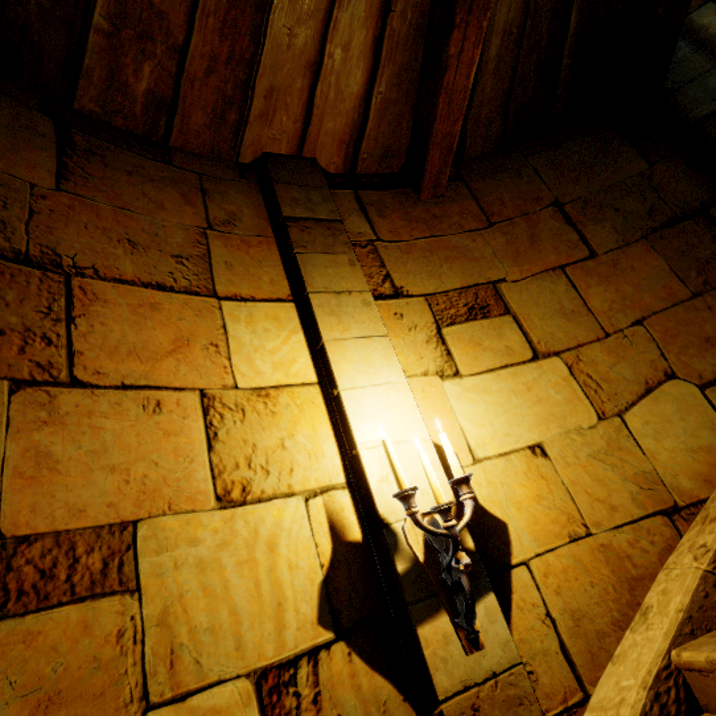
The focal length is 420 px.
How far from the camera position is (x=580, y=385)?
9.86ft

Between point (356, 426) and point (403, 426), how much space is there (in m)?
0.29

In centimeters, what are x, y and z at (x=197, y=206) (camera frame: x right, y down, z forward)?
(-112, -105, 297)

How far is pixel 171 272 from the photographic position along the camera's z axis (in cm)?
252

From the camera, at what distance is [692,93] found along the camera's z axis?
3.70 metres

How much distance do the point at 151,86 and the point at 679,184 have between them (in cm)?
411

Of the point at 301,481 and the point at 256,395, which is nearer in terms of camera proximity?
the point at 301,481

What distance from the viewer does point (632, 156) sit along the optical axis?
3.83 m

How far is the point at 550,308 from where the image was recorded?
332 centimetres

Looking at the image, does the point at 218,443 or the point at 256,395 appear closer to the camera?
the point at 218,443

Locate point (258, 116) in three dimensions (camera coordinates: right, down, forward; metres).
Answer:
(-0.75, -1.81, 3.24)

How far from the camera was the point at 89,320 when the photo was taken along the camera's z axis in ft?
6.69

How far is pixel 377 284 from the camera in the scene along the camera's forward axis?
3212mm

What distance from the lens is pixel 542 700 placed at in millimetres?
1961

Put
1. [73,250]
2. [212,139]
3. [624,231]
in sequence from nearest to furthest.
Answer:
[73,250]
[212,139]
[624,231]

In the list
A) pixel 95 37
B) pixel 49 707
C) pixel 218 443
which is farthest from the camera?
pixel 95 37

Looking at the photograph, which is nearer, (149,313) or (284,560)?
(284,560)

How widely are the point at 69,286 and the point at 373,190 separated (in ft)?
8.59

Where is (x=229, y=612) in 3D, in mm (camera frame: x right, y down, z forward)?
(-526, 1037, 1673)

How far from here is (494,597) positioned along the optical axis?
2.04 meters

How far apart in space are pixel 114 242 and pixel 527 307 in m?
2.87

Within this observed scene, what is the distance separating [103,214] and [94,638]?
217 cm

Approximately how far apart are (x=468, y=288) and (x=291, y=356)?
1.60m
